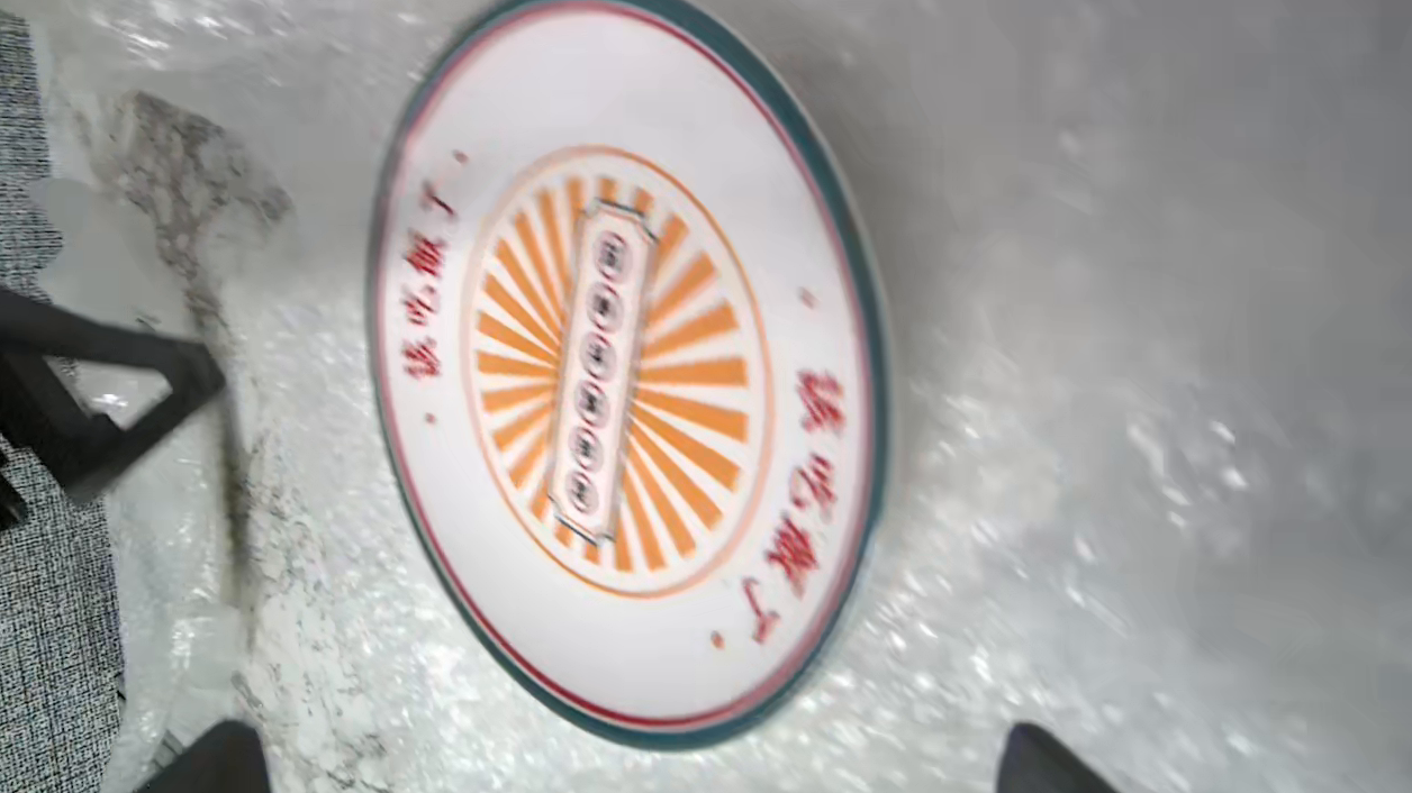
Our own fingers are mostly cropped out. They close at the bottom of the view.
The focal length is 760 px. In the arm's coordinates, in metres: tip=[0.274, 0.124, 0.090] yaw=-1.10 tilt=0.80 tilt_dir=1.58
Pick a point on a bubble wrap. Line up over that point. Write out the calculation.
Bubble wrap: pixel (1239, 5)
Where the gripper would land: (908, 571)
Error right in the picture ~ 0.045 m
Error up in the picture ~ 0.095 m
Picture right, in the arm's axes = (cos(yaw), sin(yaw)) = (cos(-1.10), sin(-1.10)) = (0.454, -0.891)
Picture up, in the arm's axes = (-sin(yaw), cos(yaw)) = (0.891, 0.454)
Move = error right * picture right + error up * picture up = 0.045 * (0.454, -0.891) + 0.095 * (0.891, 0.454) = (0.105, 0.003) m
Target = tip + move = (0.274, 0.124) + (0.105, 0.003) = (0.379, 0.127) m
Distance to move = sqrt(0.105**2 + 0.003**2) = 0.105 m
Lined up before the move (within 0.02 m)? 0.105 >= 0.02, so no
